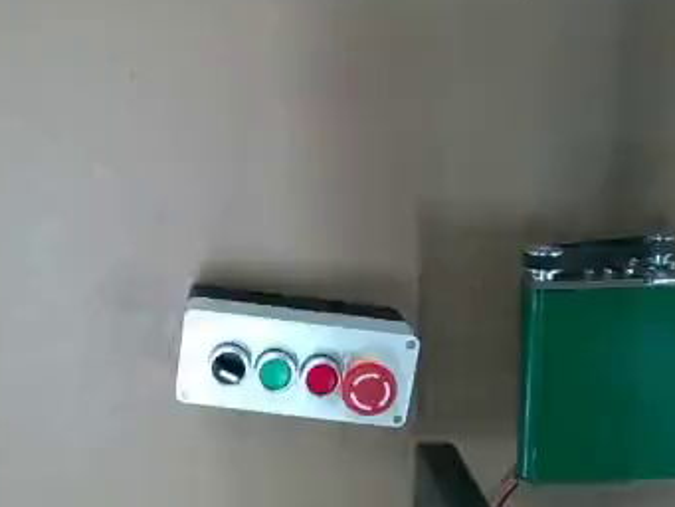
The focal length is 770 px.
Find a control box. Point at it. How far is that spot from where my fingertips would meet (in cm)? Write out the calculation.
Where the fingertips would meet: pixel (194, 454), depth ≈ 15.6 cm
Control box: pixel (274, 353), depth ≈ 54.6 cm
Ahead = object depth - fingertip depth = 54.6 - 15.6 = 39.0 cm
Right of the fingertips ≈ 3.6 cm
Down from the fingertips ≈ 5.5 cm
Straight-line distance = √(ahead² + right² + down²) = √(39.0² + 3.6² + 5.5²) = 39.6 cm
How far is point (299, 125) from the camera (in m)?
0.590
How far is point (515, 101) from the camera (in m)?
0.589
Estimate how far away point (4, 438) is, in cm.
63.2
